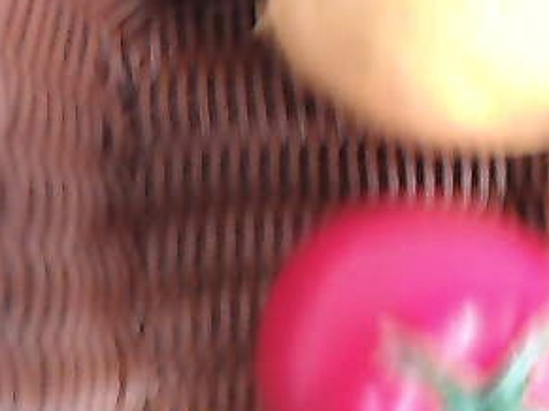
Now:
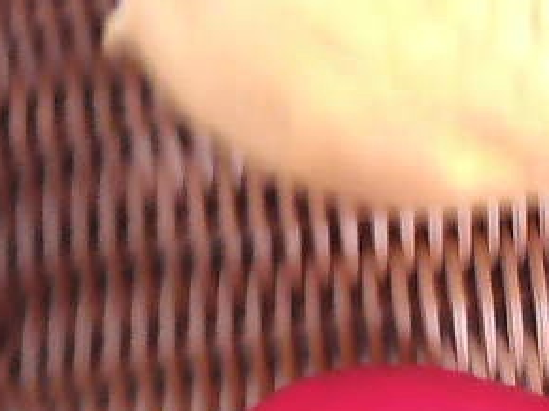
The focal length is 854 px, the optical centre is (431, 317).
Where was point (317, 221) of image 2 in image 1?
[352, 167]
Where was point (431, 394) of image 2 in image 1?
[444, 216]
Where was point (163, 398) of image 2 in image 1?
[239, 290]
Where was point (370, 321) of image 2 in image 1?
hidden
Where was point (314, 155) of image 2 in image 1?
[378, 93]
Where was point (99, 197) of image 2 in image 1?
[209, 150]
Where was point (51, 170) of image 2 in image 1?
[179, 130]
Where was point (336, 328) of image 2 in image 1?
hidden
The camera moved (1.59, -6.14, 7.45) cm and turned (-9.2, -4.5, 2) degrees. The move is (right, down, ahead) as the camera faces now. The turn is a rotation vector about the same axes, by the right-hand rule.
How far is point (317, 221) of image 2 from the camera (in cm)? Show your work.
In image 1: (352, 167)
Lens distortion: small
With the camera's turn undone = (352, 167) rotated by (9.2, 4.5, -2) degrees = (410, 23)
Parallax in y = 23 - 221 = -198 px
Pixels from centre = 23 - 317 = -294 px
Depth = (focal length * move down - pixels from centre * move ahead) / parallax = (854 * (-6.14) - (-294) * 7.45) / (-198) = (-5243.56 - (-2190.3)) / (-198) = -3053.26 / (-198) = 15.4 cm
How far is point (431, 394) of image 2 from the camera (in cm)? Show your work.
In image 1: (444, 216)
Lens distortion: small
With the camera's turn undone = (444, 216) rotated by (9.2, 4.5, -2) degrees = (507, 71)
Parallax in y = 71 - 394 = -323 px
Pixels from centre = 71 - 317 = -246 px
Depth = (focal length * move down - pixels from centre * move ahead) / parallax = (854 * (-6.14) - (-246) * 7.45) / (-323) = (-5243.56 - (-1832.7)) / (-323) = -3410.86 / (-323) = 10.6 cm
